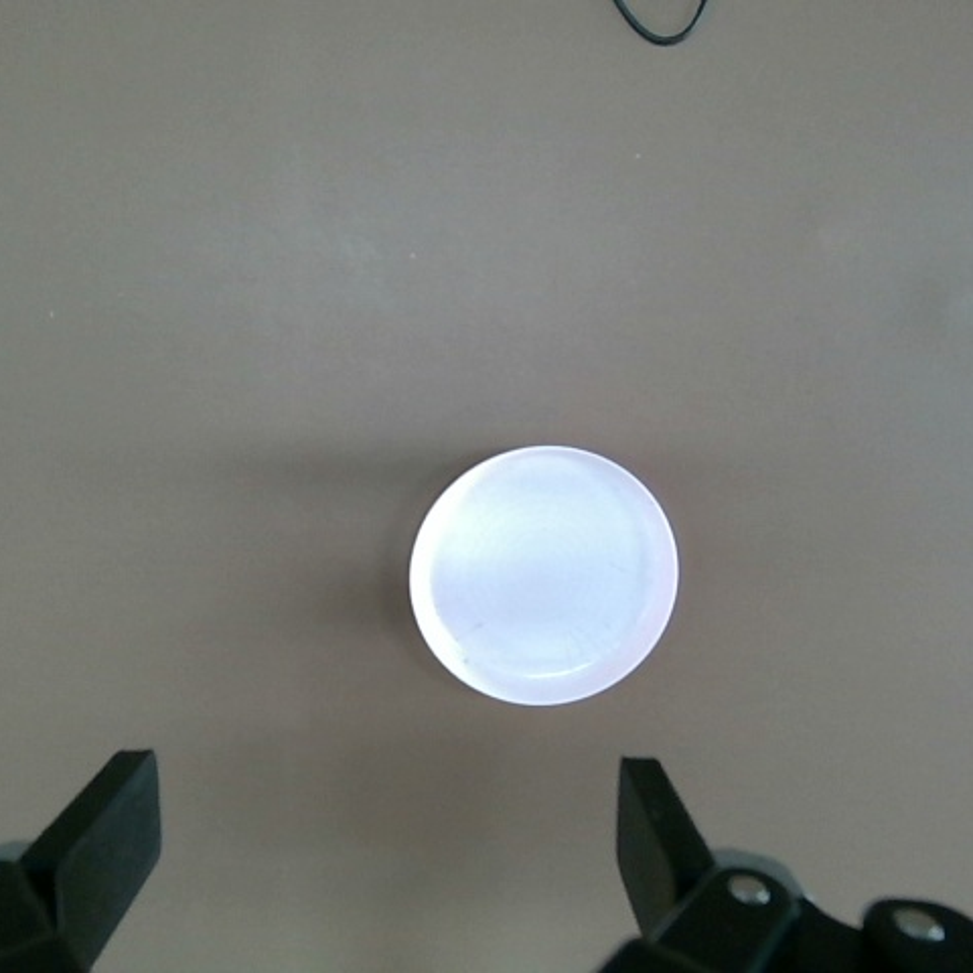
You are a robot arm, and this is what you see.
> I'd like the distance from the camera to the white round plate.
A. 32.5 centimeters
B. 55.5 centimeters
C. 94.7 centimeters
B.
